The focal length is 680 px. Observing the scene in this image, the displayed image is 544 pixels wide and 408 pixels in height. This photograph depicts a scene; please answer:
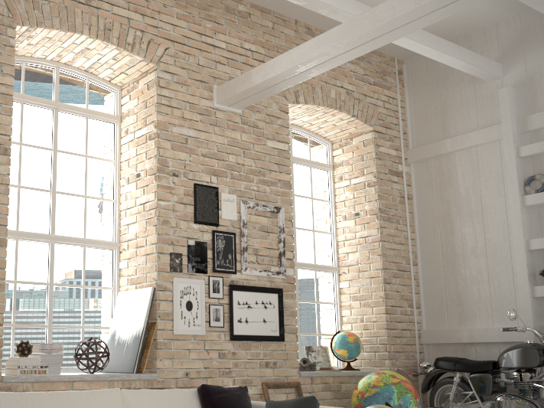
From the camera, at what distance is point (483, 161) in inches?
330

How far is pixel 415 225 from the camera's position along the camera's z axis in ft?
29.0

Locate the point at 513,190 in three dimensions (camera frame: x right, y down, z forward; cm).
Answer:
(254, -14, 791)

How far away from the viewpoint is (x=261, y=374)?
6675 mm

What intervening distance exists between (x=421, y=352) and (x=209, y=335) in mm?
3244

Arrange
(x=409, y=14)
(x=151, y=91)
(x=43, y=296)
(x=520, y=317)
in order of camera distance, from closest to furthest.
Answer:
1. (x=409, y=14)
2. (x=43, y=296)
3. (x=151, y=91)
4. (x=520, y=317)

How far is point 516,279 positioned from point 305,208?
2.42 m

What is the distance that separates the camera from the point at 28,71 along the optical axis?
6.26 metres

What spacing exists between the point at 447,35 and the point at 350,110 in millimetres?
1498

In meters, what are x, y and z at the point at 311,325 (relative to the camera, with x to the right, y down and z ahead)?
(0.46, 1.45, 8.30)

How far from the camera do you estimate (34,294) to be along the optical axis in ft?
19.3

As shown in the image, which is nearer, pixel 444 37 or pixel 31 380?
pixel 31 380

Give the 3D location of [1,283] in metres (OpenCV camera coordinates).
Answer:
(-2.08, 0.61, 4.99)

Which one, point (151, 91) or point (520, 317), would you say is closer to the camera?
point (151, 91)

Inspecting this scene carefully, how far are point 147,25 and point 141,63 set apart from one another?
372mm

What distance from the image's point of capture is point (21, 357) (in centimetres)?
518

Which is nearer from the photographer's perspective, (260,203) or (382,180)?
(260,203)

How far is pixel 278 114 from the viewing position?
7.54 m

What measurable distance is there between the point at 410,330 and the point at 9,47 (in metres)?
5.57

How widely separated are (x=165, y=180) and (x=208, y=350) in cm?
164

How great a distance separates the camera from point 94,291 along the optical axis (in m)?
6.33

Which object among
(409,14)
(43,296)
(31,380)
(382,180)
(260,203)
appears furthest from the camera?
(382,180)

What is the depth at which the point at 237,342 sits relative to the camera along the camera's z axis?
6.55 metres
